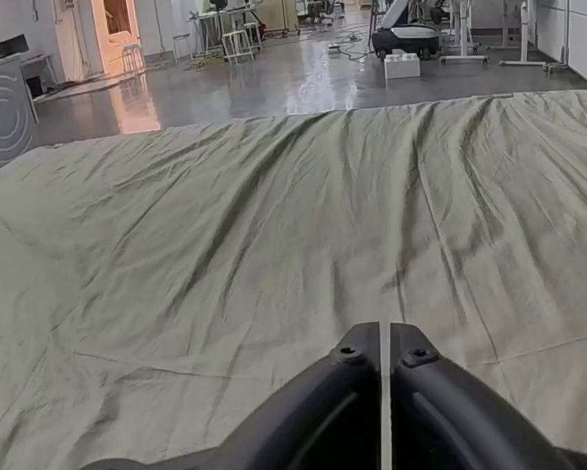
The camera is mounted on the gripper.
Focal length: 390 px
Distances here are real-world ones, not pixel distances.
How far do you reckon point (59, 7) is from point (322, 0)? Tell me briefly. The distance of point (59, 7) from point (322, 0) is about 508.9 cm.
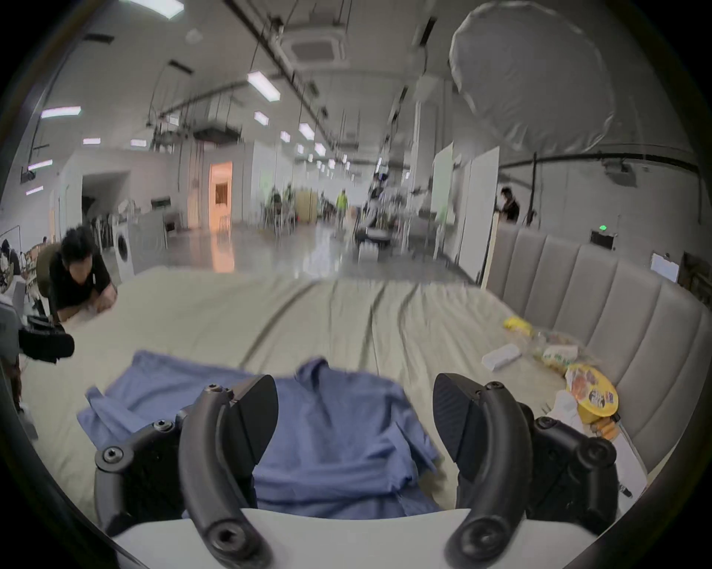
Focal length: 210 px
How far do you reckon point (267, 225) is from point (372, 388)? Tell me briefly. The distance of point (267, 225) from point (372, 388) is about 665.9 cm.
